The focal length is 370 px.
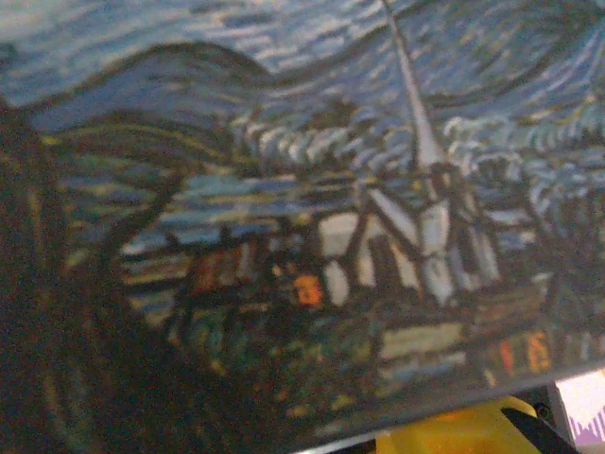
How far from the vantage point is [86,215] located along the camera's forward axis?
0.061 meters

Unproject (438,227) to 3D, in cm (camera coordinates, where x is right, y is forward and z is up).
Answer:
(2.6, 6.9, 0.0)

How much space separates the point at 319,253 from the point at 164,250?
0.026 meters

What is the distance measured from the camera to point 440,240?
0.068 meters

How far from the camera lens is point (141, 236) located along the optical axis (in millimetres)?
61

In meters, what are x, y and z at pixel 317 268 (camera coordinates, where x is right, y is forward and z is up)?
(0.003, 0.064, -0.007)

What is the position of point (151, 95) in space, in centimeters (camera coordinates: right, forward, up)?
(-2.5, 6.4, 2.3)

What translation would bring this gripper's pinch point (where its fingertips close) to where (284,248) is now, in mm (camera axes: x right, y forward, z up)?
(-3, -29, 32)

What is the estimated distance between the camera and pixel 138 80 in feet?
0.212

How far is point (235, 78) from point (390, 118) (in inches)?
1.18

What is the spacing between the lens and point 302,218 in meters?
0.065

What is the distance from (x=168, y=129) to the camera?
0.210 feet

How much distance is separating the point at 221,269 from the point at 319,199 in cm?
2.1

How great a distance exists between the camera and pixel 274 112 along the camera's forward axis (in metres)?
0.068

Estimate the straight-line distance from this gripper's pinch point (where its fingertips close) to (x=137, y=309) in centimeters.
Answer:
4.8

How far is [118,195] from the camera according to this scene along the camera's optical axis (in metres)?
0.062

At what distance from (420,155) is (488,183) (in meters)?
0.015

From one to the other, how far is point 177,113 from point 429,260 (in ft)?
0.171

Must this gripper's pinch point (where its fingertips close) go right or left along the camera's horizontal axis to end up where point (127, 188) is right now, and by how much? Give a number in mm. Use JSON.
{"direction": "left", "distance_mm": 29}

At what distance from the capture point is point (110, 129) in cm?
6.3

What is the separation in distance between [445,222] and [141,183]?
5.5cm
